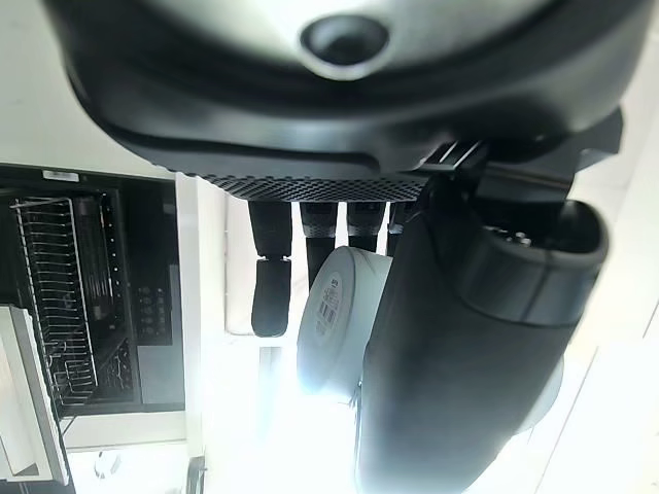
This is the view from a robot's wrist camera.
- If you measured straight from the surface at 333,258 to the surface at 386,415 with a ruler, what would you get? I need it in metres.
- Roughly 0.070 m.
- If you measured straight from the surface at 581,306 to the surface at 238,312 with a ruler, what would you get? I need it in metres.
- Roughly 1.348 m.
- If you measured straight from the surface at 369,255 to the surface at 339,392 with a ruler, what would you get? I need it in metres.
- Roughly 0.048 m.
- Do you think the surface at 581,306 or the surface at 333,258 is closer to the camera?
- The nearer one is the surface at 581,306.
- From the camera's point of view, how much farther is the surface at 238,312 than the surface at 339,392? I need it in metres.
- 1.193 m more distance.
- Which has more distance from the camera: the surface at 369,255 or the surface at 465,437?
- The surface at 369,255, by depth.
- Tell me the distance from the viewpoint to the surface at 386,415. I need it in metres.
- Looks like 0.068 m.
